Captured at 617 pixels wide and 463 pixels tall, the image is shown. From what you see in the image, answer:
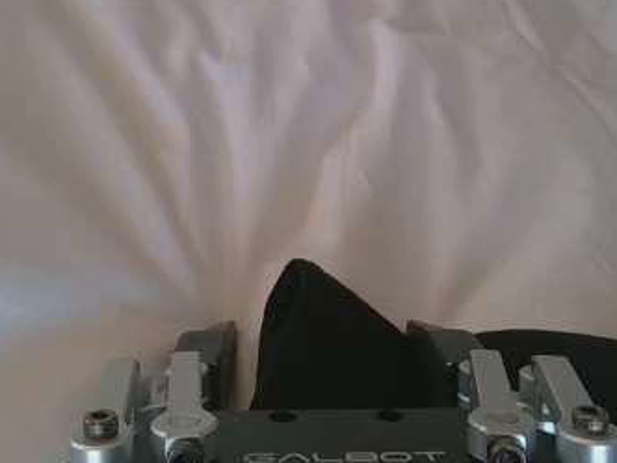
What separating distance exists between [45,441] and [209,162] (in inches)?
4.36

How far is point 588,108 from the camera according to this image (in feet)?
1.209

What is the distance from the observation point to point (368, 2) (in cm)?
38.9

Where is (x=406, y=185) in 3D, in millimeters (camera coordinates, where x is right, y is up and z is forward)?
(35, 17, 267)

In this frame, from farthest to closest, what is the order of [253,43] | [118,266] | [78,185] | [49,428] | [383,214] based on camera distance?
[253,43]
[383,214]
[78,185]
[118,266]
[49,428]

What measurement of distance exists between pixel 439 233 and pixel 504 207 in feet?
0.130

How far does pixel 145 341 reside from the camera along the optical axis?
183mm

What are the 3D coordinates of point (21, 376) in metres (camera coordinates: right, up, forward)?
(-0.066, -0.033, 0.167)

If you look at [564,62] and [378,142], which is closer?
[378,142]

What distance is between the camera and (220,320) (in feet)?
0.648

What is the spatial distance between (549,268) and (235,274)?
0.118 m

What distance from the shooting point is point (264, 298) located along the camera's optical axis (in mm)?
208

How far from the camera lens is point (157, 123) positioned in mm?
252

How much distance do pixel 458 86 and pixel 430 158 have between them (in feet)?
0.219

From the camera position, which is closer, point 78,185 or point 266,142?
point 78,185

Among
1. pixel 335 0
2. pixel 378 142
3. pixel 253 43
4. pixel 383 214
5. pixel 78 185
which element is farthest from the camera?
pixel 335 0

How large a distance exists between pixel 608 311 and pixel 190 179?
0.150 meters

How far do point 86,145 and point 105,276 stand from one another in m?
0.060

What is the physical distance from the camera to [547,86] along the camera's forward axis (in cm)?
37.1

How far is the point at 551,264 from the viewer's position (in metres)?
0.264

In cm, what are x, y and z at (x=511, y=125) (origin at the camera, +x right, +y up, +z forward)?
(9.0, 4.7, 32.5)

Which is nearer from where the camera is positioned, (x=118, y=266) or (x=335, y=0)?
(x=118, y=266)

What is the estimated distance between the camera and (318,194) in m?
0.246
